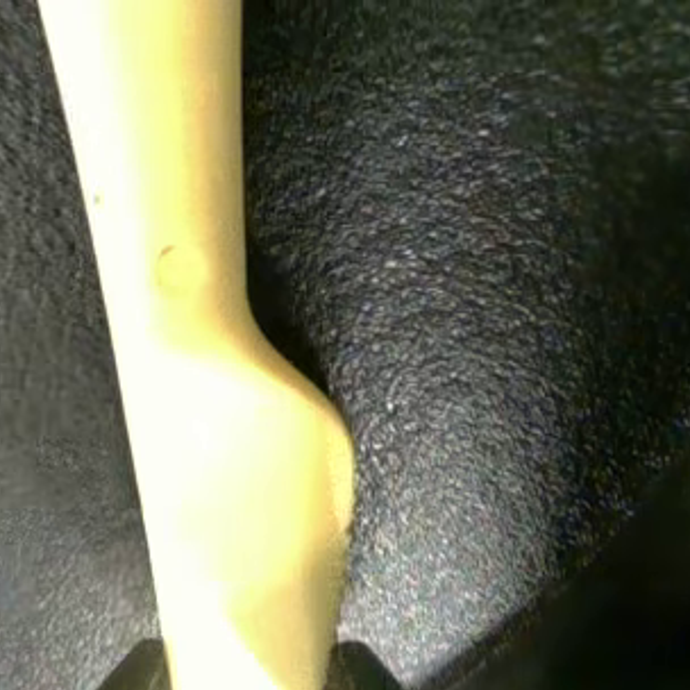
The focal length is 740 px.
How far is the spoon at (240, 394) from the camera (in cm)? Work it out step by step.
Actual size ≈ 1.9 cm
Edges: (126, 414), (310, 382)
Size in the image = √((310 - 126)² + (414 - 382)²) = 187 px
Distance = focal length · actual size / size in the image = 740 · 1.9 / 187 = 7.5 cm
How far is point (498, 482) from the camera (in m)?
0.086
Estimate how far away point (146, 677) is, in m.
0.080
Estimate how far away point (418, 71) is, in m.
0.061
